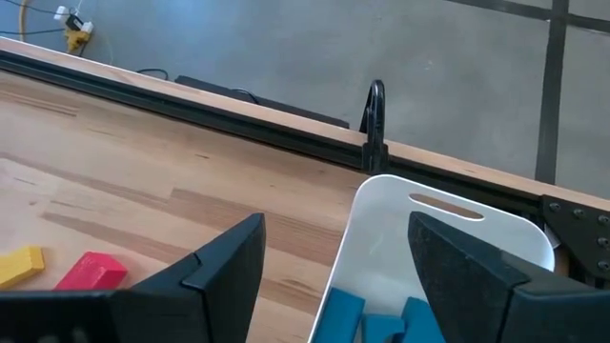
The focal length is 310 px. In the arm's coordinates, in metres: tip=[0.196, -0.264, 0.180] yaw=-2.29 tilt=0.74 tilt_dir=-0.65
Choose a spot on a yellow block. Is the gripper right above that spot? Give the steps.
Yellow block: pixel (22, 263)
Where the gripper would land: (336, 262)
Offset right in the image ≈ -0.290 m
Offset up in the image ≈ 0.002 m
Image right, in the arm's axes = (cos(yaw), sin(yaw)) = (cos(-2.29), sin(-2.29)) = (-0.659, -0.752)
Image up, in the arm's axes = (-sin(yaw), cos(yaw)) = (0.752, -0.659)
Move = offset right × image right + offset up × image up = -0.290 × (-0.659, -0.752) + 0.002 × (0.752, -0.659) = (0.193, 0.217) m
Goal = tip + move = (0.196, -0.264) + (0.193, 0.217) = (0.389, -0.047) m
Length of the move = √(0.193² + 0.217²) = 0.290 m
Lined up (within 0.02 m)? 0.290 ≥ 0.02, so no
